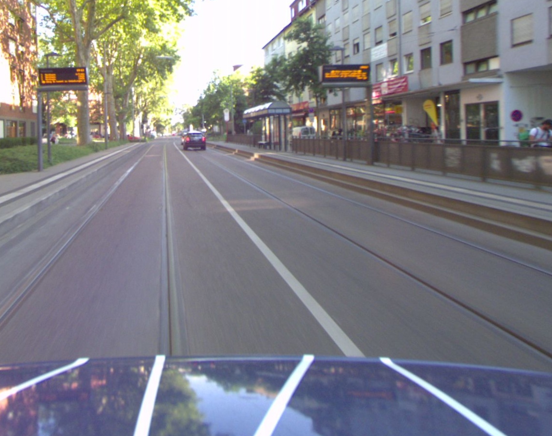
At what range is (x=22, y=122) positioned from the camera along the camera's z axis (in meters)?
43.9

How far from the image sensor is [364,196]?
11.1m

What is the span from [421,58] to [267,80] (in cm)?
2346

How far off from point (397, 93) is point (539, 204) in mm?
22655

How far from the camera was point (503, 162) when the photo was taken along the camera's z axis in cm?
1089

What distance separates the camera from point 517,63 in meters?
22.9

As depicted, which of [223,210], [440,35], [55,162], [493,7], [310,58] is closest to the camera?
[223,210]

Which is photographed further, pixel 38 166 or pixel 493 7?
pixel 493 7

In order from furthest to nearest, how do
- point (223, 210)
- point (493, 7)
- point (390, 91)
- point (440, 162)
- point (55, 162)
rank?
1. point (390, 91)
2. point (493, 7)
3. point (55, 162)
4. point (440, 162)
5. point (223, 210)

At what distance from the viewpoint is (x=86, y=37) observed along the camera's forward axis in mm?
24946

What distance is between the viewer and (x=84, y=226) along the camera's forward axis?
24.7 ft

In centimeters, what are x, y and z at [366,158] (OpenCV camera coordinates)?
(302, -223, 1719)

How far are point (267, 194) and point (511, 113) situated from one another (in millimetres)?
17161

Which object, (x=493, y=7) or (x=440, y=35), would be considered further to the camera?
(x=440, y=35)

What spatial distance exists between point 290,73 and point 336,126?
11.1m

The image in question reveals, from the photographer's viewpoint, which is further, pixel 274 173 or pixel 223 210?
pixel 274 173

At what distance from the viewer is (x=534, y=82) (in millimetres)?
24006

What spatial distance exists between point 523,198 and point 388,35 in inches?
1050

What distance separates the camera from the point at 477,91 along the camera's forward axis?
2557 cm

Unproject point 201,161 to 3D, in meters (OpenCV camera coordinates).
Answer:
(-4.11, -3.00, 23.31)

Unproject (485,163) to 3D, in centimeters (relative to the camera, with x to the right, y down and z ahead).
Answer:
(445, -134, 1133)

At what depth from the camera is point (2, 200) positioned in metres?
7.91

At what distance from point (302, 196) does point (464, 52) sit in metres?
18.9
